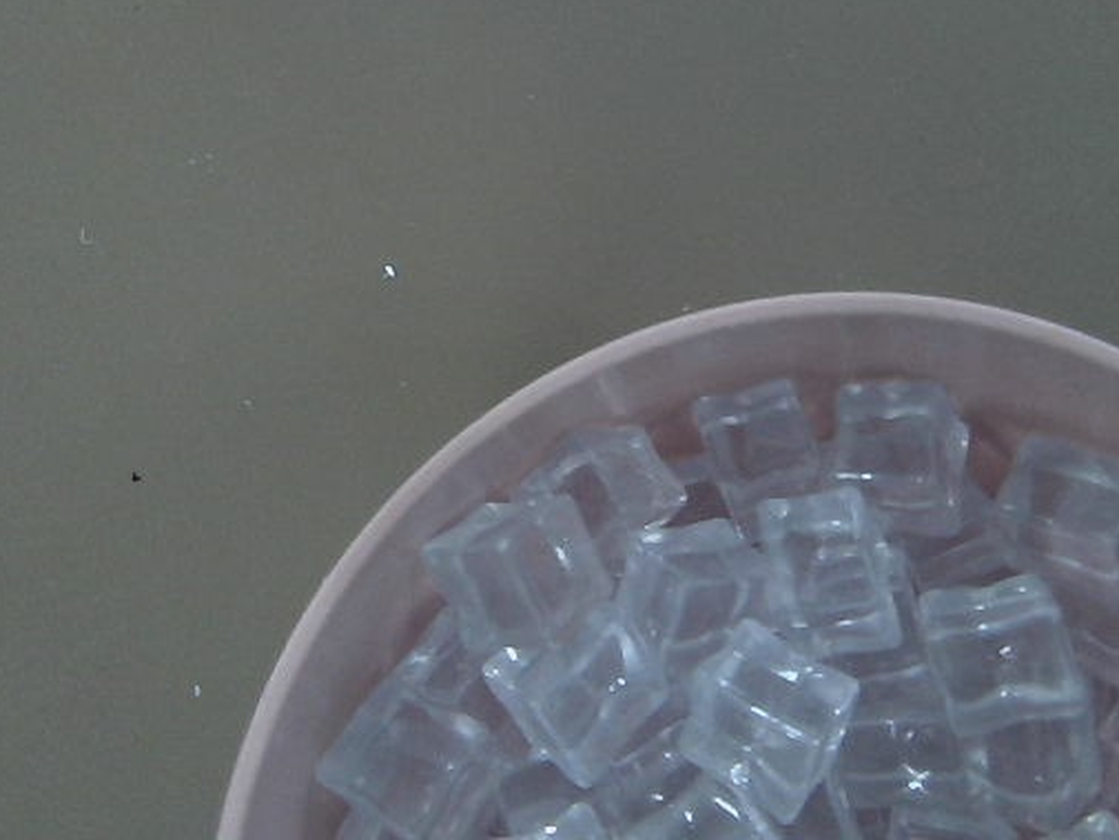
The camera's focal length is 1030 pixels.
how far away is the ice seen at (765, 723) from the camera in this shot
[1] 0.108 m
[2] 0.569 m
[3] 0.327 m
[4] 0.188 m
[4] 0.188 m

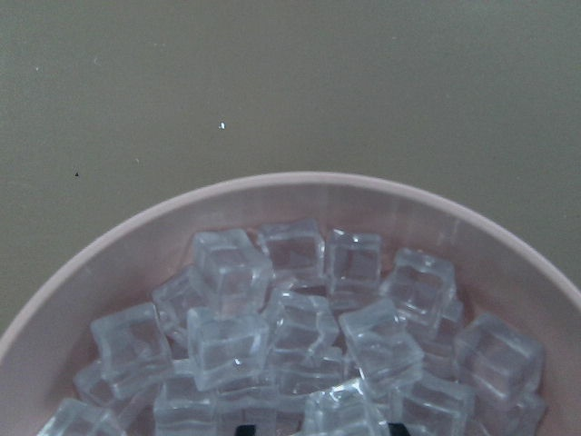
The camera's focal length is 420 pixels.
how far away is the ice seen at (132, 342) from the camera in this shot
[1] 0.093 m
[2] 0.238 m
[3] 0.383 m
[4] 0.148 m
[4] 0.148 m

